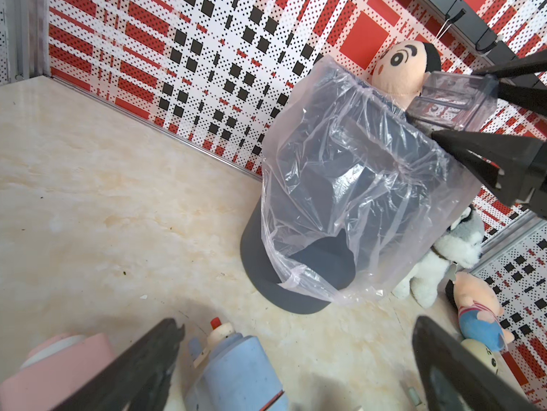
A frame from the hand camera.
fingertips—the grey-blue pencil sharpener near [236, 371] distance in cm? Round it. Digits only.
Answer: 14
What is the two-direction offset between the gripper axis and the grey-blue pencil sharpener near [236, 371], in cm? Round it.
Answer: 5 left; 12 down
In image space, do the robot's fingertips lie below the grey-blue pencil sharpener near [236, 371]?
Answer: No.
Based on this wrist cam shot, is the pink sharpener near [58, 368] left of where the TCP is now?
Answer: Yes.
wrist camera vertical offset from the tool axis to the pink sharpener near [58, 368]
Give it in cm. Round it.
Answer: 7 down
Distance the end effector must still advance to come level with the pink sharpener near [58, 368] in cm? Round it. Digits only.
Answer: 3
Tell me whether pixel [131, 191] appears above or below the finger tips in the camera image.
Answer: Above.
